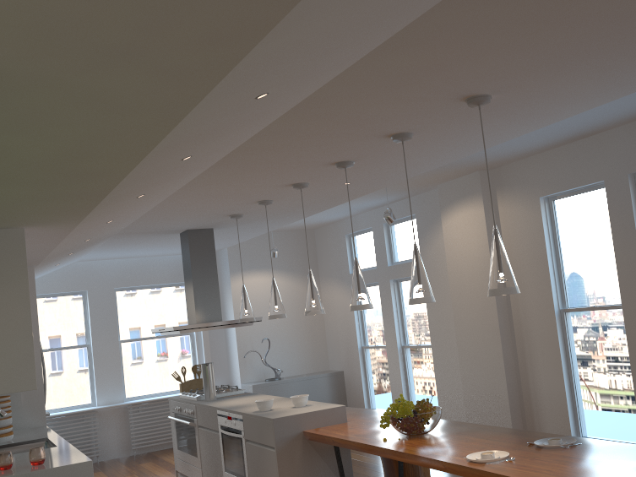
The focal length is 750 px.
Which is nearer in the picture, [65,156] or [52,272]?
[65,156]

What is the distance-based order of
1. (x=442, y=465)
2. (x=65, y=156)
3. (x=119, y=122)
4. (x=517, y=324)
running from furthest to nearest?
(x=517, y=324) > (x=442, y=465) > (x=65, y=156) > (x=119, y=122)

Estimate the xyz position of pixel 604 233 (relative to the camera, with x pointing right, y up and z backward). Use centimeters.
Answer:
(233, 4, -602)

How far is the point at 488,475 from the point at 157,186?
8.10ft

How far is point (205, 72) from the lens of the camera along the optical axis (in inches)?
84.4

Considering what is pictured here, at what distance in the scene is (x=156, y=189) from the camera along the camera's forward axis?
184 inches

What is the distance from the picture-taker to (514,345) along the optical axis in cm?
690

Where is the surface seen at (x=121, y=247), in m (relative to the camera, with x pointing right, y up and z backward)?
(-2.23, -0.11, -8.57)

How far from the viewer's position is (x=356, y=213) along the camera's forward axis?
363 inches

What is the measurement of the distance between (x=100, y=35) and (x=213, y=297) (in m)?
5.94

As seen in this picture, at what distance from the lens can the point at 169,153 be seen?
3.30m

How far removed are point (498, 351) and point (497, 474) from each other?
11.5 ft

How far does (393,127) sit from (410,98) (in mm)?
552

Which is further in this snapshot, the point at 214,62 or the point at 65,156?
the point at 65,156

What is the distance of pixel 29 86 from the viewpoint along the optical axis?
2.11m

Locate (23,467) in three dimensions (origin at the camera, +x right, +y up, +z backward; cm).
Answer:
(-181, -141, -466)

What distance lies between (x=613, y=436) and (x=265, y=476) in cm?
283

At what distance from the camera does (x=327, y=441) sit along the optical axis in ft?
16.9

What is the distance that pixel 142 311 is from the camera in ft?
33.1

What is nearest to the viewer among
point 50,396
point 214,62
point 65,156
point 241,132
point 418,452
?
point 214,62

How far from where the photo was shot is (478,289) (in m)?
7.14

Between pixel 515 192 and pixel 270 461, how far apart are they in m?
3.25

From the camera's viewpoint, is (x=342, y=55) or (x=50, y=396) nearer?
(x=342, y=55)
